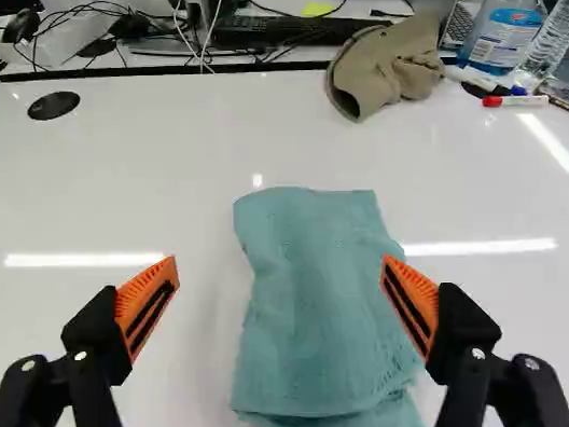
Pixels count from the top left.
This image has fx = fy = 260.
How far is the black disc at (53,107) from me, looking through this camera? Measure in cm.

~43.5 cm

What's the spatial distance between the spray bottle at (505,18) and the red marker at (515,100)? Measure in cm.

~15.1 cm

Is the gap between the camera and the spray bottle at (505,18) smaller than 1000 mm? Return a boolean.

True

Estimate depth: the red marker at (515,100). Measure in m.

~0.465 m

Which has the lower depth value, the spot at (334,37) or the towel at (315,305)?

The towel at (315,305)

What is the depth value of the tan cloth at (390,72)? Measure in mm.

~463 mm

